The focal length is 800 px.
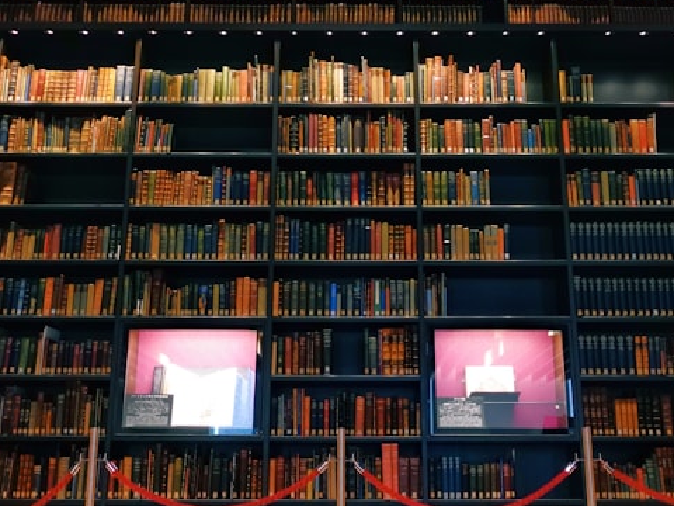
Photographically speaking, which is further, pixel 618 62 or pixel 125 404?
pixel 618 62

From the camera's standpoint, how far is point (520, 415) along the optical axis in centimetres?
497

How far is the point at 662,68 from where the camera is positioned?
5.93 meters

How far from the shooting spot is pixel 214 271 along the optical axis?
18.0 ft

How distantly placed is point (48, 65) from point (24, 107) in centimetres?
56

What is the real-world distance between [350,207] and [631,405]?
2171 millimetres

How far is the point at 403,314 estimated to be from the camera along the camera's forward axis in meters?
5.08

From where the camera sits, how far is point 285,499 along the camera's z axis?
4.81m

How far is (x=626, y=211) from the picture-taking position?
5267 millimetres

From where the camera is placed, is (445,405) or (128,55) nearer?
(445,405)

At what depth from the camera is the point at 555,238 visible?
5465 mm

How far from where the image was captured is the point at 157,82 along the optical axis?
5.55 meters

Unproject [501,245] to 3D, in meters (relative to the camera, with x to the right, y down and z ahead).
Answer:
(1.09, -0.05, 5.23)

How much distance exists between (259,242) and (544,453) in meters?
2.31

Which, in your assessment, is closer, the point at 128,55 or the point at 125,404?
the point at 125,404

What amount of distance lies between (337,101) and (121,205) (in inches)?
63.6

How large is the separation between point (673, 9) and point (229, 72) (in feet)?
10.6

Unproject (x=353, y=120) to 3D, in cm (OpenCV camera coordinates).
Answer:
(11, -92, 548)

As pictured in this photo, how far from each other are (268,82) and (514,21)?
73.0 inches

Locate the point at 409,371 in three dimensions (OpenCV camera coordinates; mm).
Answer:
(455, 743, 4995)

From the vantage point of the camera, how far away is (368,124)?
17.8ft
